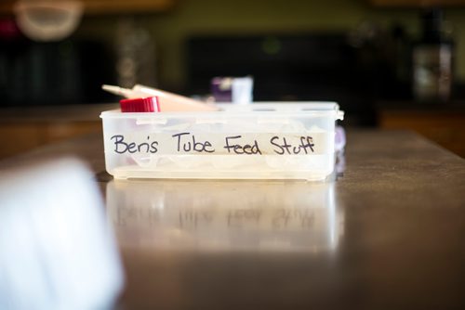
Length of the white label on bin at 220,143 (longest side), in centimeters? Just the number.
27.5
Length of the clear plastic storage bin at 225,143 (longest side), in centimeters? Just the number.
27.9
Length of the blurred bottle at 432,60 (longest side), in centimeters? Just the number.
26.0
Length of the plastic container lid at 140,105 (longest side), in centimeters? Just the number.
4.9
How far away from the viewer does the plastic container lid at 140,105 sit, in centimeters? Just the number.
116.3
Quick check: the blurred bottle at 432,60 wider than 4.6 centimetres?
yes
